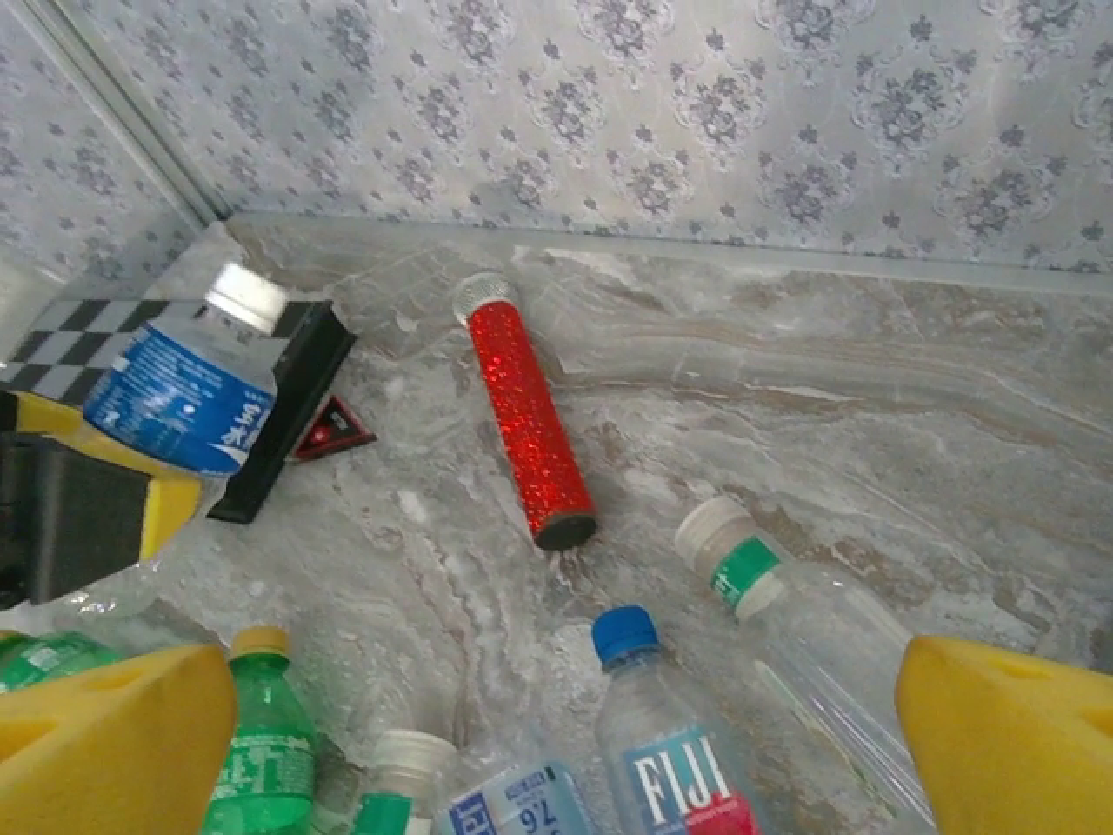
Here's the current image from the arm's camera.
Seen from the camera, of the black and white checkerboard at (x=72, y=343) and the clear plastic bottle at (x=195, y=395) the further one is the black and white checkerboard.
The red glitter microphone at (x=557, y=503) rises 1.8 inches from the table.
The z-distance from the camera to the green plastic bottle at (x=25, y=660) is 14.9 inches.
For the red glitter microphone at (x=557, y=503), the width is 1.4 inches.
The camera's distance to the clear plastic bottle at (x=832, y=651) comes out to 12.6 inches.
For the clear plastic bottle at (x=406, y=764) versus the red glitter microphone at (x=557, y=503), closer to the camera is the clear plastic bottle.
